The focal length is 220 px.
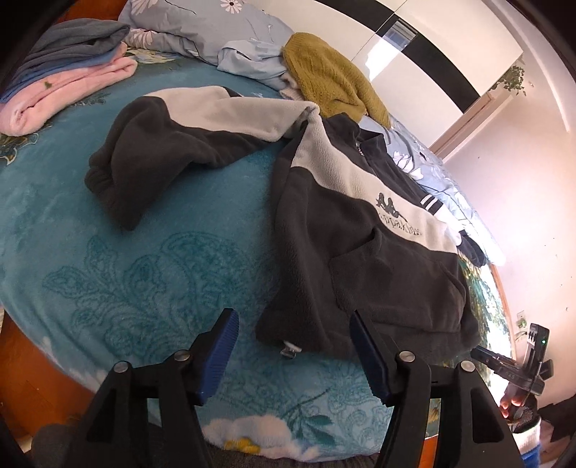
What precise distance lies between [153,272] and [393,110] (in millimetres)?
2077

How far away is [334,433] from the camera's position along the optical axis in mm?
134

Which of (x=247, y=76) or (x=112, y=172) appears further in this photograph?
(x=247, y=76)

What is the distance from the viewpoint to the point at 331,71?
0.421 m

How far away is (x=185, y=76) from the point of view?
1.047ft

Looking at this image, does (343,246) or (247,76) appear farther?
(247,76)

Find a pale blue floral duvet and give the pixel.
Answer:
(216, 25)

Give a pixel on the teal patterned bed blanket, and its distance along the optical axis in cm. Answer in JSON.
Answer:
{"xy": [136, 288], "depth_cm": 12.1}

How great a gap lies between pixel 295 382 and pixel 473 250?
0.701 meters

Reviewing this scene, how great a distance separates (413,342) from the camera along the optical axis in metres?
0.211

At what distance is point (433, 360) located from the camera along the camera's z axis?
0.217 meters

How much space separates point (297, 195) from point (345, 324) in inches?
5.11

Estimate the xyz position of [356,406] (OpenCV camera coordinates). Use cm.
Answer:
(5.7, 13.5, 15.4)

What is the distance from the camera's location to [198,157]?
15.2 cm

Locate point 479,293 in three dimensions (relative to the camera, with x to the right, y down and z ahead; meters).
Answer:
(0.541, 0.118, 0.457)

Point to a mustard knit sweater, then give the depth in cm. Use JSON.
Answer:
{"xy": [331, 75], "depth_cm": 43.4}

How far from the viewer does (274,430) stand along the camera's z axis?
0.385 ft

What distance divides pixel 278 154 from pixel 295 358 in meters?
0.245

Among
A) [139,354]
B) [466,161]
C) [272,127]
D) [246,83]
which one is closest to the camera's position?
[139,354]

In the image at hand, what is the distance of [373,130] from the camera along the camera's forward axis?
54.5 centimetres
